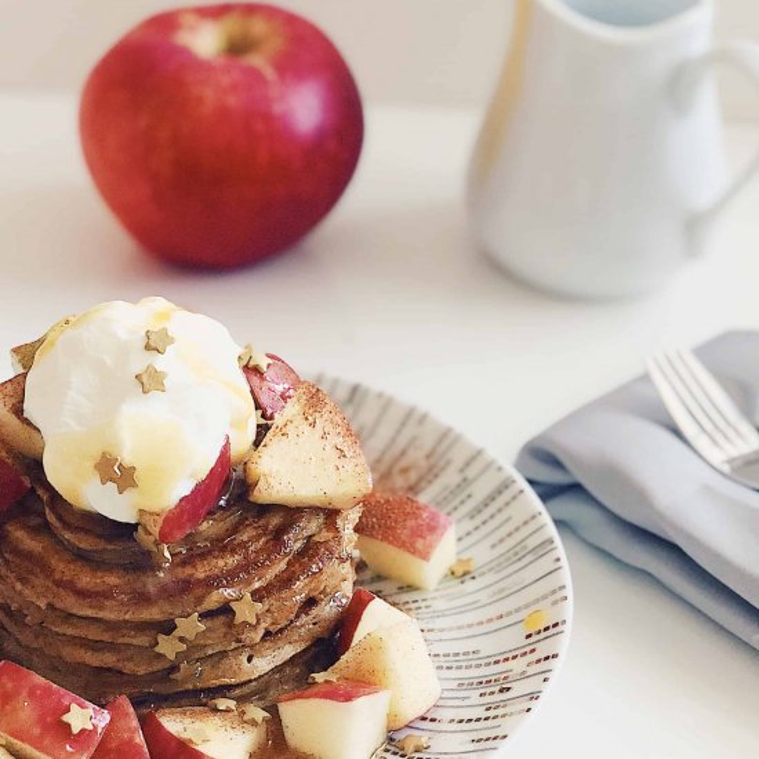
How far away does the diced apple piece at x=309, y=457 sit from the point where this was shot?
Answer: approximately 48.2 cm
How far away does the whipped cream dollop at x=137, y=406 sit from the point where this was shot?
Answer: approximately 45.8 cm
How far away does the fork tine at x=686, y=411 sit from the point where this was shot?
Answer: approximately 58.1 cm
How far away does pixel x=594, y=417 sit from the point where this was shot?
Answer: approximately 57.9 cm
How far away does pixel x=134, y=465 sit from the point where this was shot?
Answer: approximately 45.5 cm
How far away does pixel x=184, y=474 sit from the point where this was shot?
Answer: approximately 45.8 cm
